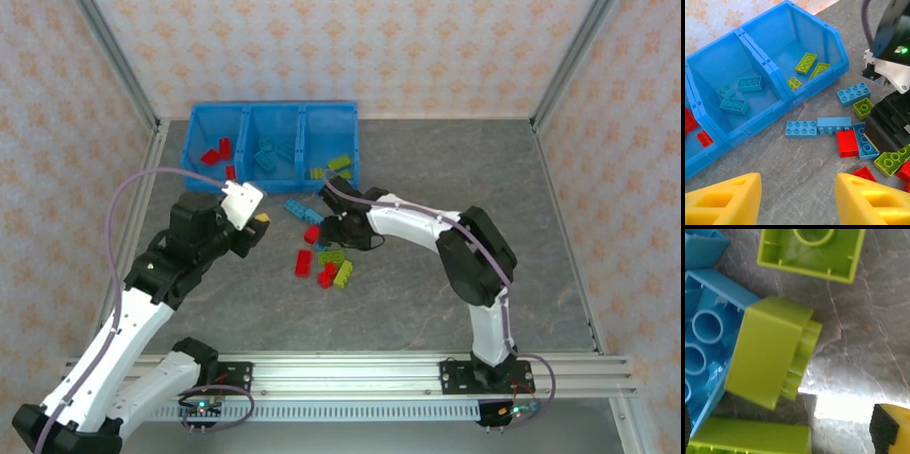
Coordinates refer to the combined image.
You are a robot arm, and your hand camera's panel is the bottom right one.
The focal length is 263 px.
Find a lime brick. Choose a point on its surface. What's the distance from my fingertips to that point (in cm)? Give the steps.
Where the fingertips would meet: pixel (779, 415), depth ≈ 9.3 cm
Lime brick: pixel (769, 349), depth ≈ 8.4 cm
Ahead = object depth - fingertip depth = 8.4 - 9.3 = -0.9 cm
Right of the fingertips ≈ -0.3 cm
Down from the fingertips ≈ -2.5 cm
Distance = √(ahead² + right² + down²) = √((-0.9)² + (-0.3)² + (-2.5)²) = 2.7 cm
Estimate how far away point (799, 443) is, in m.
0.108
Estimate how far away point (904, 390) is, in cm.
10.8
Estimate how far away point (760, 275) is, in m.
0.112
